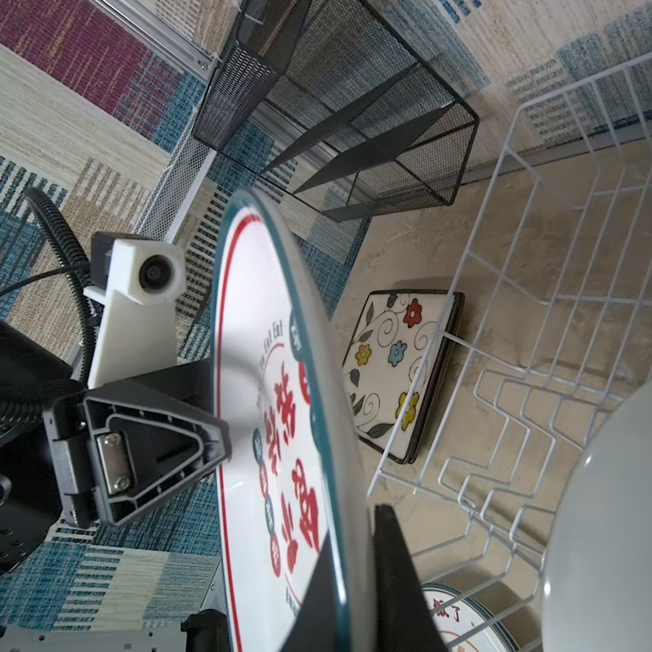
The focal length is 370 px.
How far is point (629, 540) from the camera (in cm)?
14.8
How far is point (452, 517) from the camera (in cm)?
40.3
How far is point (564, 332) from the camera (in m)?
0.380
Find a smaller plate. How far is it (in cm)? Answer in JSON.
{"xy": [464, 614], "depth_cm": 33.5}
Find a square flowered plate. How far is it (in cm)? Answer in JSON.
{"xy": [399, 320], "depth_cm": 54.8}
